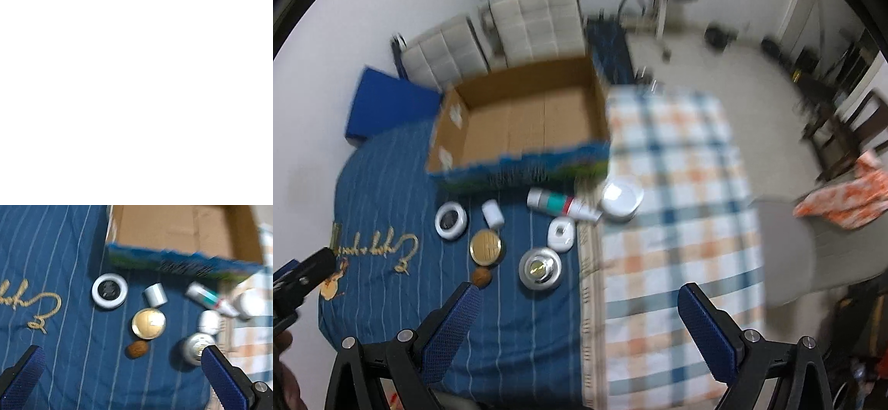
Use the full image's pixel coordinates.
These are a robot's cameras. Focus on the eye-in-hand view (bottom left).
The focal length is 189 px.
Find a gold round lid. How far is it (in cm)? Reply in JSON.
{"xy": [148, 323], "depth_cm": 35.5}
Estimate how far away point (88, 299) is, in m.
0.397
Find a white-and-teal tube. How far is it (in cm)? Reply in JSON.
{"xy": [209, 299], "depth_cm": 36.8}
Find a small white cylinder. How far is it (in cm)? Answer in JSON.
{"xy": [155, 295], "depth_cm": 37.3}
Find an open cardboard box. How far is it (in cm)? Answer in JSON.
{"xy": [183, 226], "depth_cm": 44.5}
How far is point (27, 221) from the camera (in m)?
0.452
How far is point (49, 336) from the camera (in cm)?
37.4
